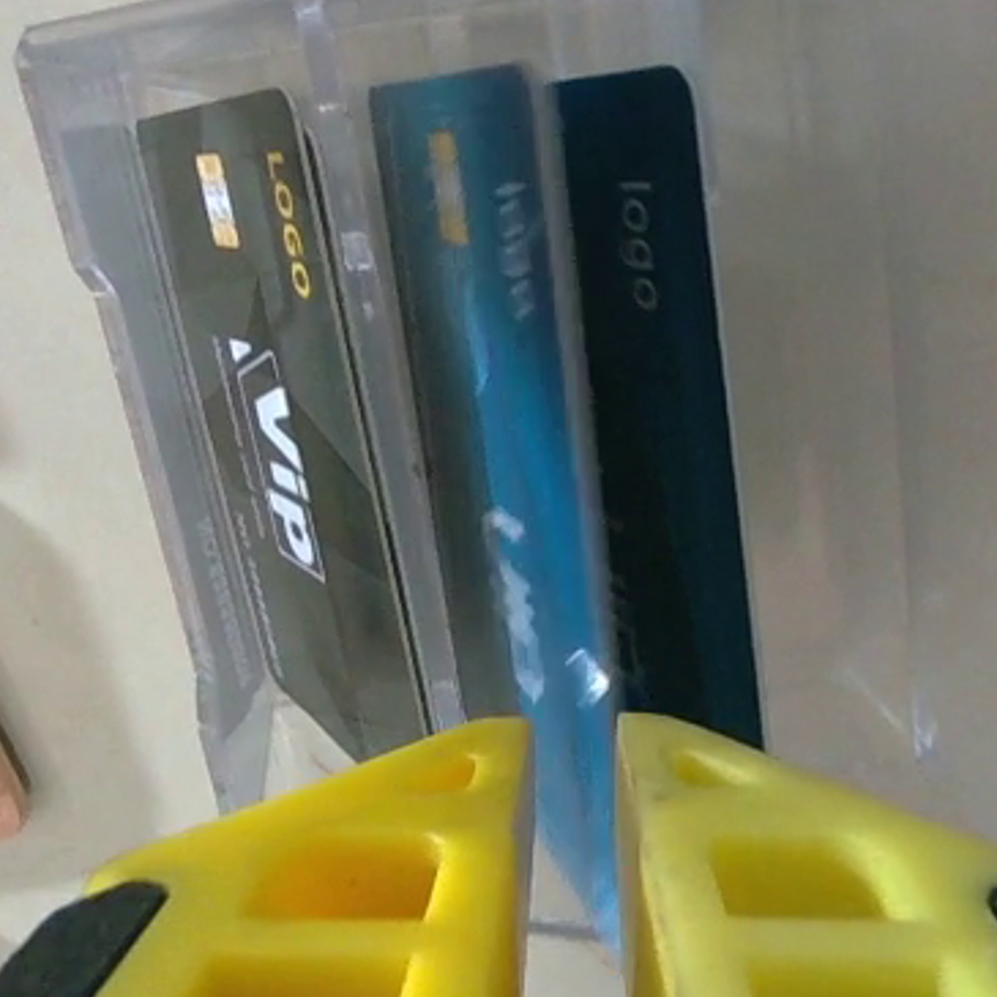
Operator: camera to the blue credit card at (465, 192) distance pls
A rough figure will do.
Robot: 10 cm.
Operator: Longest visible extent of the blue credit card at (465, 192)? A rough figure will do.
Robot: 8 cm.
